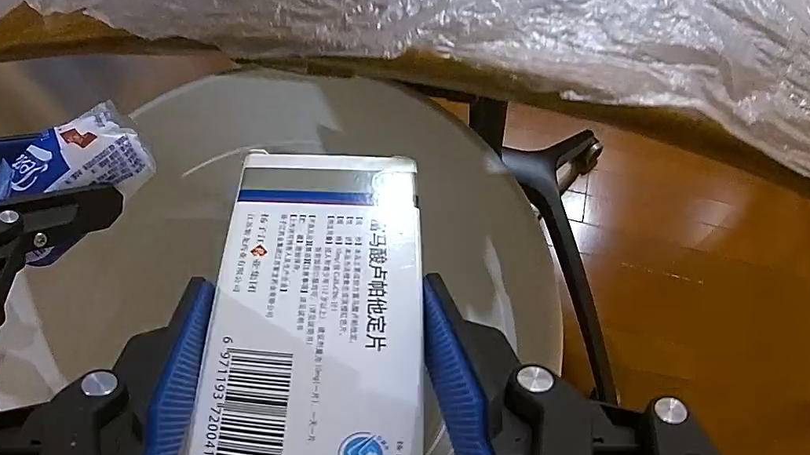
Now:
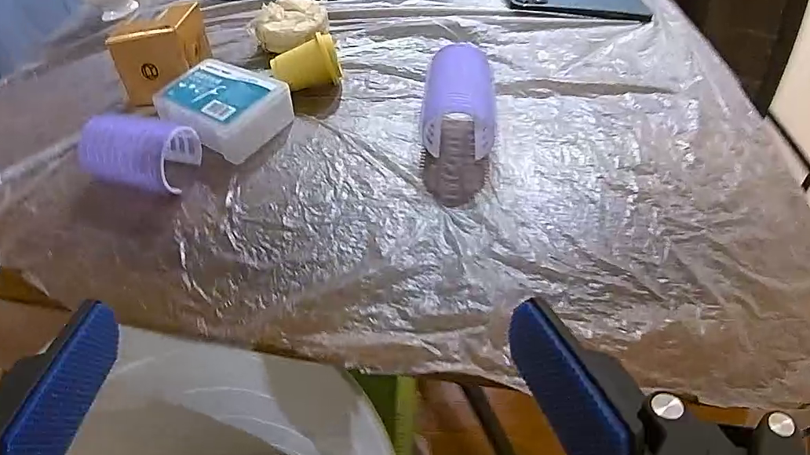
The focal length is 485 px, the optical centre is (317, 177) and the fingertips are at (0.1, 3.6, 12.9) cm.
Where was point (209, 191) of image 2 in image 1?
out of view
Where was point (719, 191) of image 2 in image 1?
out of view
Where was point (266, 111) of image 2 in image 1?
out of view
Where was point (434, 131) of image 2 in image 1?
out of view
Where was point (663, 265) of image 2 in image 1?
out of view
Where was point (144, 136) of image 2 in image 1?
out of view
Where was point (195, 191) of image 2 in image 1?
out of view
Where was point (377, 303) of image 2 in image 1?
[573, 19]
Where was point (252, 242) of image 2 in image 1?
out of view
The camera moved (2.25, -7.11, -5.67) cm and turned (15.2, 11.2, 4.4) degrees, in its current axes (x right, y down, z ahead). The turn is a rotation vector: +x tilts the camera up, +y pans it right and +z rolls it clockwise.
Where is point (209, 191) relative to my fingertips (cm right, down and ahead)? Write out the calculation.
Match in image 1: out of view, so can't triangulate
Estimated depth ≈ 27.1 cm
Right of the camera = (x - centre x) * depth / focal length = (209 - 317) * 27.1 / 485 = -6.0 cm
Down from the camera = (y - centre y) * depth / focal length = (191 - 177) * 27.1 / 485 = 0.8 cm
From the fingertips = (right, down, depth) - fingertips = (-6.0, 0.8, 27.1) - (0.1, 3.6, 12.9) = (-6.1, -2.8, 14.2) cm
Would closing now pinch that exact spot? no
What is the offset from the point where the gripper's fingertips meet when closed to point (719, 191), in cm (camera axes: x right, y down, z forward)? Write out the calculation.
Match in image 1: out of view, so can't triangulate
Estimated depth ≈ 21.3 cm
Right of the camera ≈ 23.7 cm
Down from the camera ≈ 0.8 cm
From the fingertips = (right, down, depth) - fingertips = (23.7, 0.8, 21.3) - (0.1, 3.6, 12.9) = (23.6, -2.8, 8.4) cm
Would closing now pinch that exact spot? no
